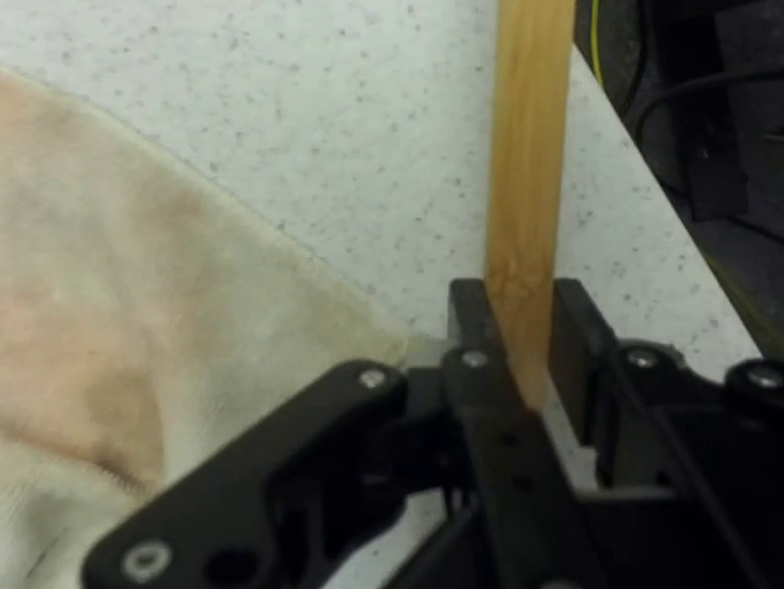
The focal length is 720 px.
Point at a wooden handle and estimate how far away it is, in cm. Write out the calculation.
Position in the image: (527, 162)
Endpoints: (492, 138), (563, 143)
Apparent size = √((563 − 492)² + (143 − 138)²) = 71 px
Real size ≈ 1.6 cm
Distance from the camera = focal length × real size ÷ apparent size = 720 × 1.6 ÷ 71 = 16.2 cm
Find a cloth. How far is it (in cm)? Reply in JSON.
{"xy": [36, 318], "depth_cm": 23.0}
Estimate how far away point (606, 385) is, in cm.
12.9
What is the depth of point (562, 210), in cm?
20.6
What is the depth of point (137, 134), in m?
0.213
